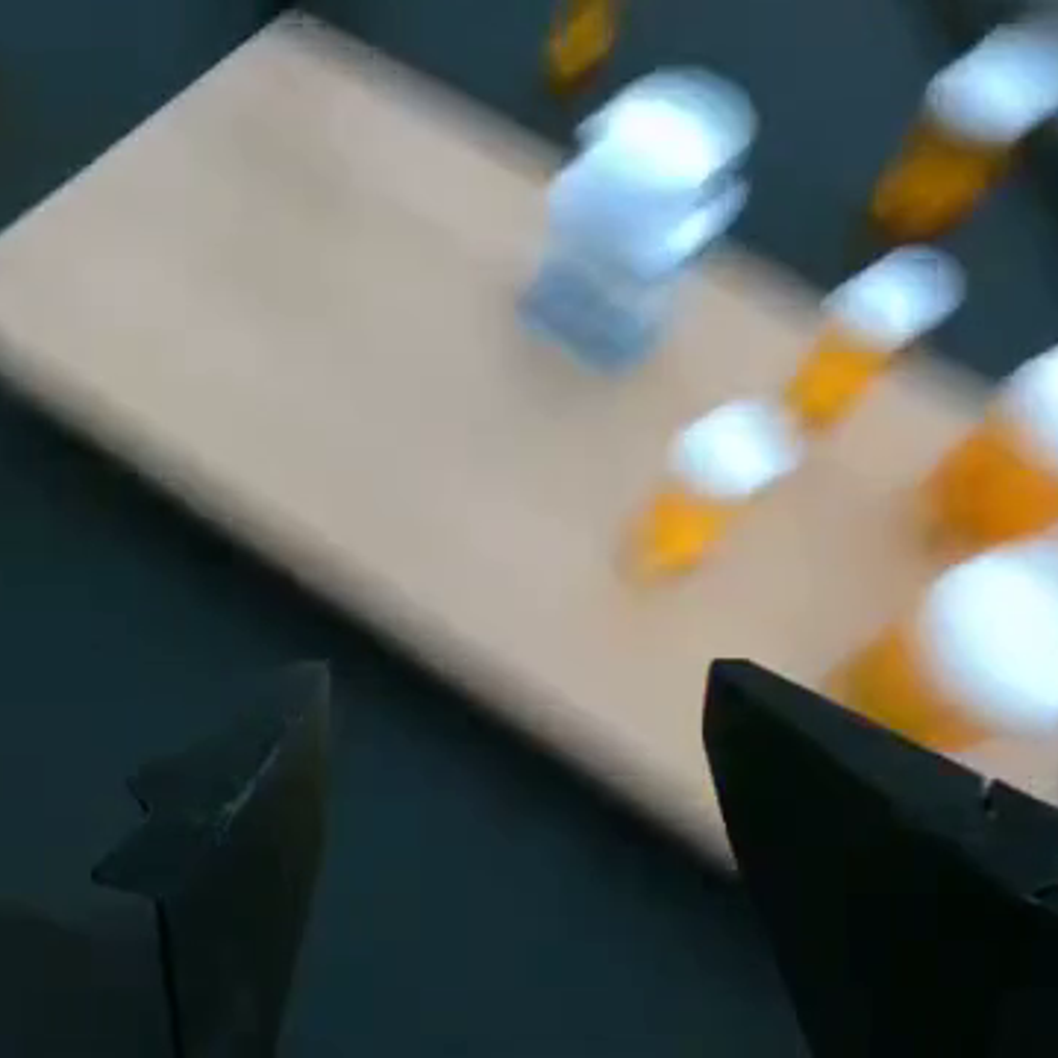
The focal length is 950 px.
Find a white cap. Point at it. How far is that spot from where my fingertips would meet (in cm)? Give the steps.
Where the fingertips would meet: at (520, 696), depth: about 10.9 cm
White cap: at (900, 295), depth: about 29.0 cm
Ahead = object depth - fingertip depth = 29.0 - 10.9 = 18.1 cm
Right of the fingertips: about 13.5 cm
Down from the fingertips: about -9.2 cm
Total distance = sqrt(ahead^2 + right^2 + down^2) = sqrt(18.1^2 + 13.5^2 + (-9.2)^2) = 24.4 cm
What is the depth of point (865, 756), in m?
0.078
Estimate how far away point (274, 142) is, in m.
0.380
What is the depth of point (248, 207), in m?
0.362
